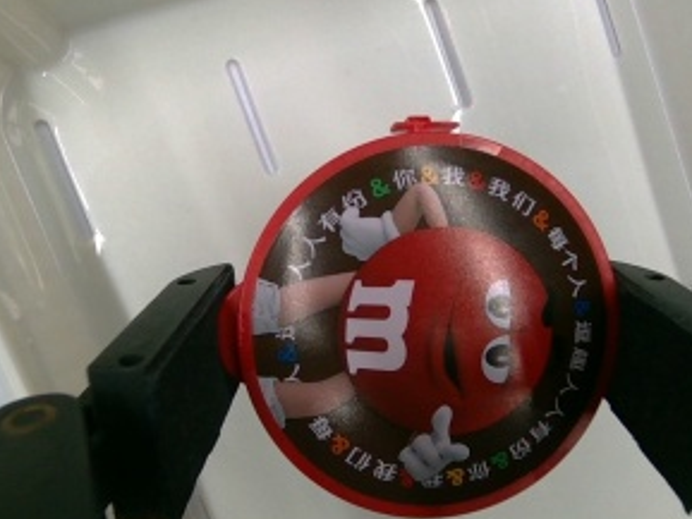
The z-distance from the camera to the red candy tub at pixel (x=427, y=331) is 3.0 inches.
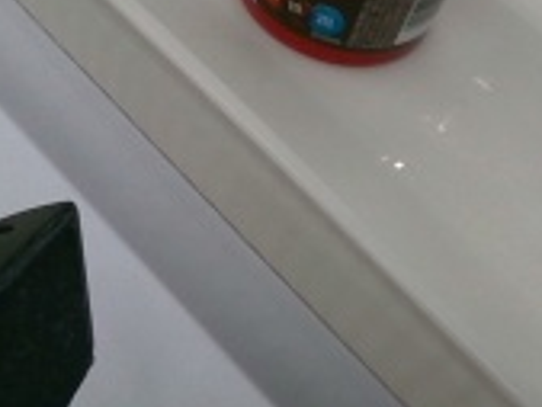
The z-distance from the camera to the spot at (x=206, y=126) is 5.9 inches.
